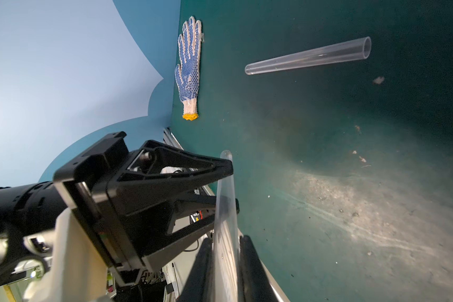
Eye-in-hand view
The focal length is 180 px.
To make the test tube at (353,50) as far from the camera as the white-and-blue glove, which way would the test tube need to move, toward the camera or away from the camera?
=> away from the camera
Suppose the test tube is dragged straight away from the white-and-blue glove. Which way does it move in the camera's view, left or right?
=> right
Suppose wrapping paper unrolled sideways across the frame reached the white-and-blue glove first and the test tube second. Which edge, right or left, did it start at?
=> left
